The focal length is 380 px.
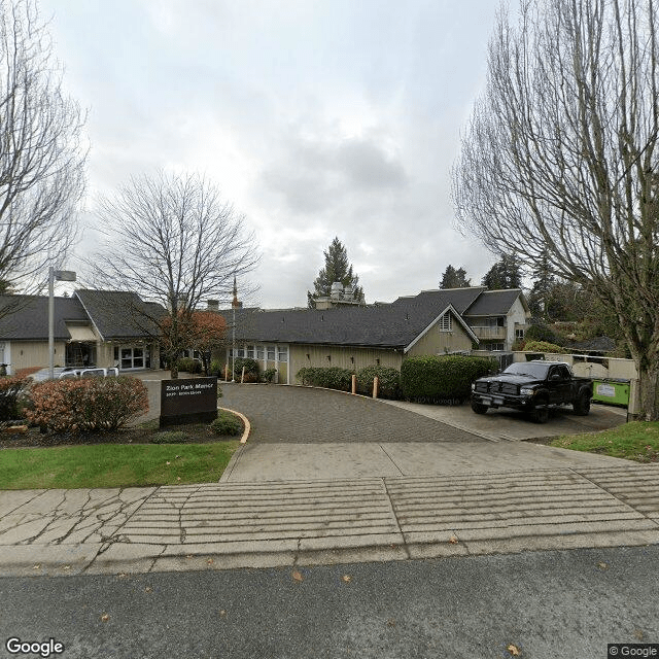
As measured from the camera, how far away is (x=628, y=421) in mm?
11133

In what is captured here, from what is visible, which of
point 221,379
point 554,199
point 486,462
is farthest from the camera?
point 221,379

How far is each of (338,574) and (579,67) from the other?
36.2ft

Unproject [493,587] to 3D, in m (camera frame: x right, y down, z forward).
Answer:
(1.52, 2.39, 3.47)

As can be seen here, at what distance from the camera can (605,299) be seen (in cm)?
1011

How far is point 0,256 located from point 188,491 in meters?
7.04

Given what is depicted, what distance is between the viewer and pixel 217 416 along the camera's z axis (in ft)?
34.4

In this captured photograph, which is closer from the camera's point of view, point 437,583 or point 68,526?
point 437,583

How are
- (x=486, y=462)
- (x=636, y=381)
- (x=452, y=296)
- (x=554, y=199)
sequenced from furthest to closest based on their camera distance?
(x=452, y=296) > (x=636, y=381) > (x=554, y=199) > (x=486, y=462)

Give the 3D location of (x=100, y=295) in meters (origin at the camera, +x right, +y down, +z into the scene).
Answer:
(-7.22, -1.09, 11.81)

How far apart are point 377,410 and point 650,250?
29.1 ft

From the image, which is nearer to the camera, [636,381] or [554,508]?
[554,508]

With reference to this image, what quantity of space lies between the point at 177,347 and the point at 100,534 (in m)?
7.53

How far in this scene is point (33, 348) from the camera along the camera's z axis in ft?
79.9

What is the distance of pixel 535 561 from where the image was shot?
3.86 meters

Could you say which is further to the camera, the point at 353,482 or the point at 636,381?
the point at 636,381

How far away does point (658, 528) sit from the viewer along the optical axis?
443cm

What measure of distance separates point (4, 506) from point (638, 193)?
545 inches

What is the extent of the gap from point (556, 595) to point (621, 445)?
5.88 metres

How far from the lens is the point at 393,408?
14.0 meters

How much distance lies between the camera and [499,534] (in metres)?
4.34

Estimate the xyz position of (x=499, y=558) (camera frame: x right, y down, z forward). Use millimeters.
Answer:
(1781, 2394, 3920)

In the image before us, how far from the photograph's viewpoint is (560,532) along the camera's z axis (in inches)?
172
